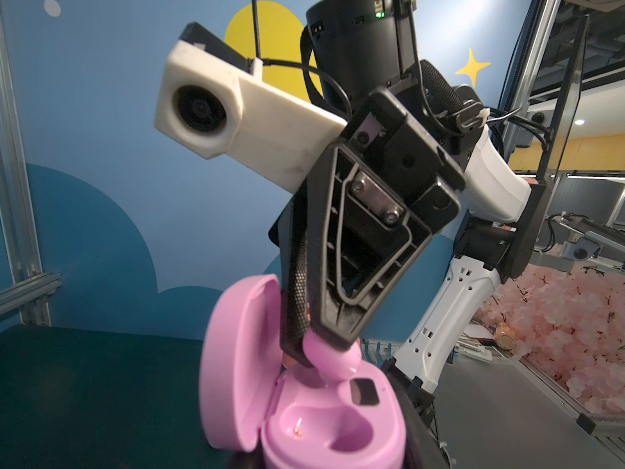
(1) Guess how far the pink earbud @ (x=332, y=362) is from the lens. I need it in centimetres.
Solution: about 8.1 centimetres
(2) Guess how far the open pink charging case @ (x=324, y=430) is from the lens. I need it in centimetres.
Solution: about 6.7 centimetres
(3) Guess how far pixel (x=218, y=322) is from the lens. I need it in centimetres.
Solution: about 6.6 centimetres
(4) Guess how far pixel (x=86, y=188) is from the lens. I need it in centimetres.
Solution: about 54.9 centimetres
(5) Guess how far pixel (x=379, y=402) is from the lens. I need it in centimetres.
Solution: about 7.1 centimetres
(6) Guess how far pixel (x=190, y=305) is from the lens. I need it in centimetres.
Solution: about 61.8 centimetres
